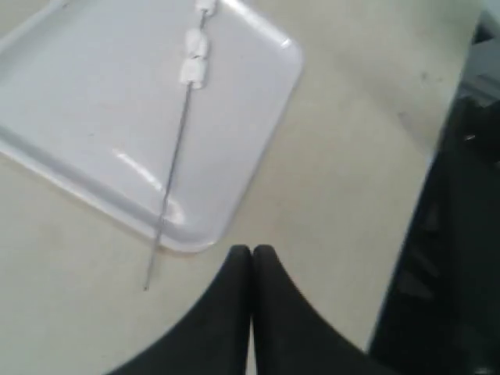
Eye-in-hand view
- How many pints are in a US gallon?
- 8 pints
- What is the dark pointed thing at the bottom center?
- The gripper's fingers
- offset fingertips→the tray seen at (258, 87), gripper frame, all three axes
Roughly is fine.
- 0.01 meters to the right, 0.01 meters up, 0.30 meters forward
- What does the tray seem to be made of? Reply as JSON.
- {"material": "plastic"}
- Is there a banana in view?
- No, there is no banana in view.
